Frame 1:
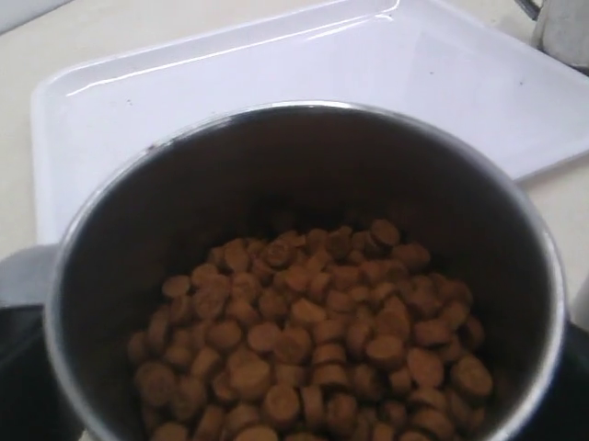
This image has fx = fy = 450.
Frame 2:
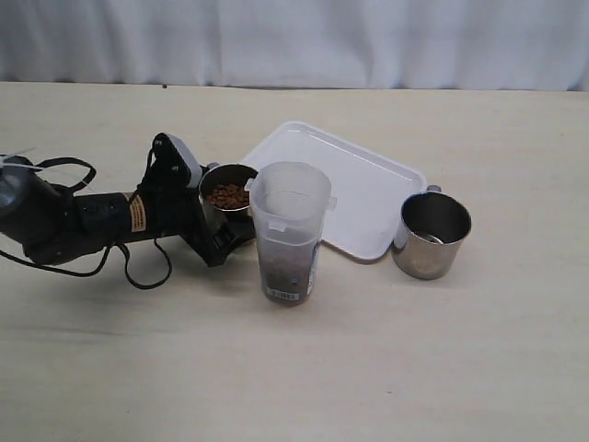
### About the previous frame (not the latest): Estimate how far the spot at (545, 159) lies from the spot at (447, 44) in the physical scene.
about 4.2 inches

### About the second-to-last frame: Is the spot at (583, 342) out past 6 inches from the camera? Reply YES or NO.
NO

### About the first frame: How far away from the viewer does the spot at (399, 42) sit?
about 10.7 inches

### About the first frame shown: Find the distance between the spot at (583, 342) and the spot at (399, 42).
about 9.0 inches

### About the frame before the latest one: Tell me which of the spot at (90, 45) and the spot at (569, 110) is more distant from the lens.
the spot at (90, 45)

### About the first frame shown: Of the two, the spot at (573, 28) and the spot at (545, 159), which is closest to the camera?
the spot at (545, 159)

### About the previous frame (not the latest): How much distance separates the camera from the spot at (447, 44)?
about 10.4 inches

